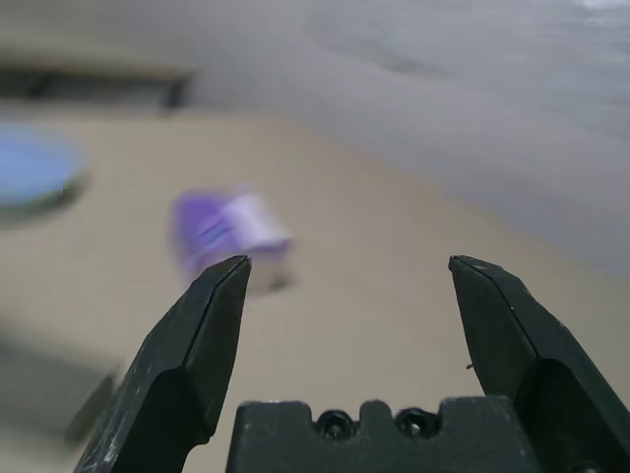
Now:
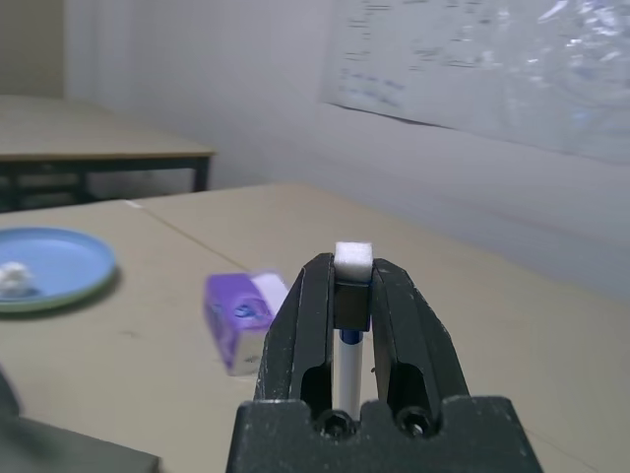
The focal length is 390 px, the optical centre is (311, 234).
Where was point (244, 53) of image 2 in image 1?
out of view
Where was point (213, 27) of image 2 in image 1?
out of view
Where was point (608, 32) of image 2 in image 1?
out of view
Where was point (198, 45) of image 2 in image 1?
out of view
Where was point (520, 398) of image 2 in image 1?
hidden
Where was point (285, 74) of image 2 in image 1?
out of view
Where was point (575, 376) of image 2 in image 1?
hidden
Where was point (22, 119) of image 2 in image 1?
out of view
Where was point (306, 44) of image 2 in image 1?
out of view
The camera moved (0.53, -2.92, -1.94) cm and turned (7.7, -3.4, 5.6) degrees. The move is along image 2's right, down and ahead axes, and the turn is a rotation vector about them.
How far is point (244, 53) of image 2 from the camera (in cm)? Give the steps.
In image 1: out of view, so can't triangulate
Depth by eye ≈ 189.2 cm
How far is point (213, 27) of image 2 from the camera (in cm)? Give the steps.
In image 1: out of view, so can't triangulate
Depth by eye ≈ 199.1 cm
